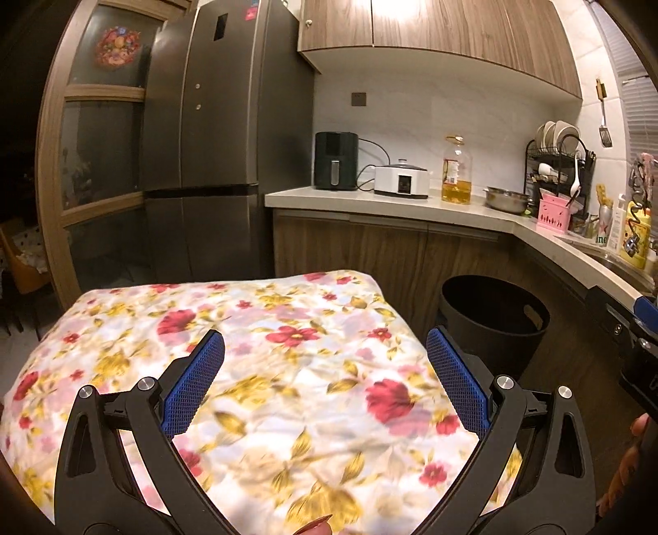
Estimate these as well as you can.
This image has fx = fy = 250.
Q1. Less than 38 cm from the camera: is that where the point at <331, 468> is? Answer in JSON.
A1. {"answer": true}

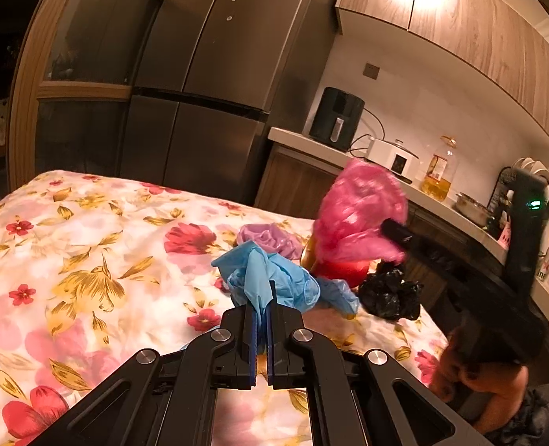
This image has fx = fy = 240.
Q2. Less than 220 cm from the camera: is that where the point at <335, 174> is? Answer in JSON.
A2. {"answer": true}

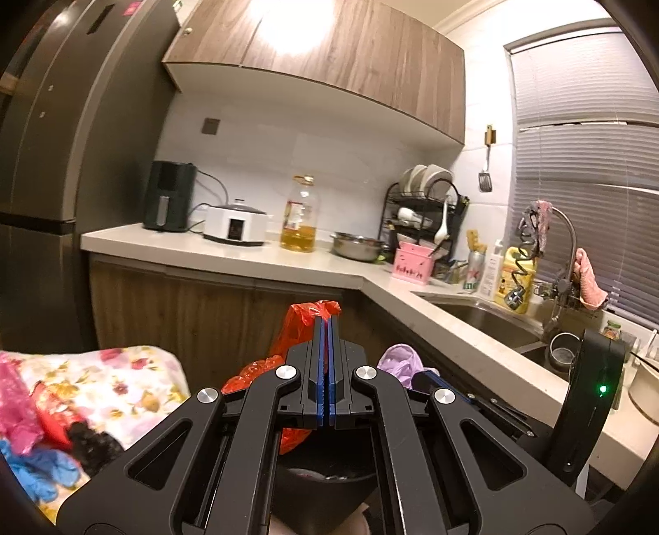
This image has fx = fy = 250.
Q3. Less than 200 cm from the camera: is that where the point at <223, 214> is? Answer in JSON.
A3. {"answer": true}

